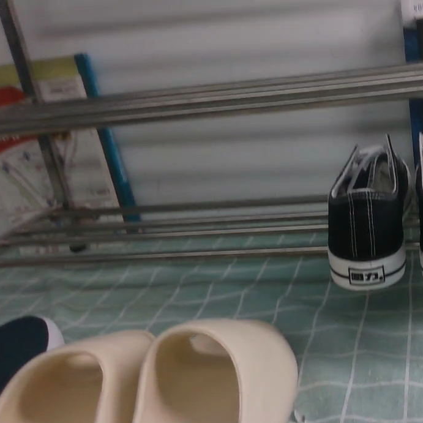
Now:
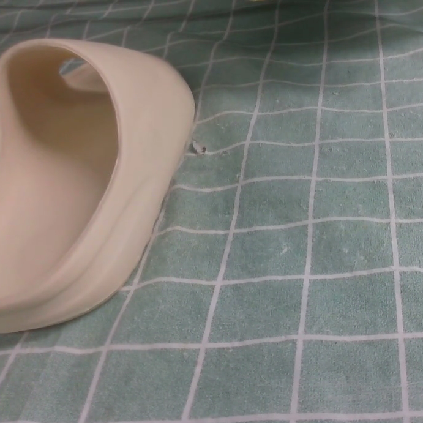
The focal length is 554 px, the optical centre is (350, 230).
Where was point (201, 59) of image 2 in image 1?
[305, 327]
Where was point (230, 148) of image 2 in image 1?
[327, 420]
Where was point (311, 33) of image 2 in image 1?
[398, 304]
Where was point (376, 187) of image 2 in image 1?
out of view
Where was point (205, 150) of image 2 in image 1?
[304, 420]
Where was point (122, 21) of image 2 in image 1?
[239, 283]
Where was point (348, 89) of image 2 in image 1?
out of view
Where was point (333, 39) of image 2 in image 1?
[416, 309]
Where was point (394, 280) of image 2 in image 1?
out of view
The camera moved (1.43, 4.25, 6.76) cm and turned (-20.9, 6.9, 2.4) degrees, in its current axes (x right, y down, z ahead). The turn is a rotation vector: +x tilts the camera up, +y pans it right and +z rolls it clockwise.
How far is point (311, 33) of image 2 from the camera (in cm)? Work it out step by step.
Same point in image 1: (398, 304)
Lens distortion: small
With the camera's turn undone = (398, 304) rotated by (20.9, -6.9, -2.4) degrees = (329, 98)
Parallax in y = 98 - 33 = 65 px
Pixels from centre = 98 - 230 = -132 px
Depth = (focal length * move down - pixels from centre * move ahead) / parallax = (554 * 4.25 - (-132) * 6.76) / 65 = (2354.5 - (-892.32)) / 65 = 3246.82 / 65 = 50.0 cm
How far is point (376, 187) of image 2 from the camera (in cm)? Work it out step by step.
Same point in image 1: out of view, so can't triangulate
Depth by eye: about 34.5 cm
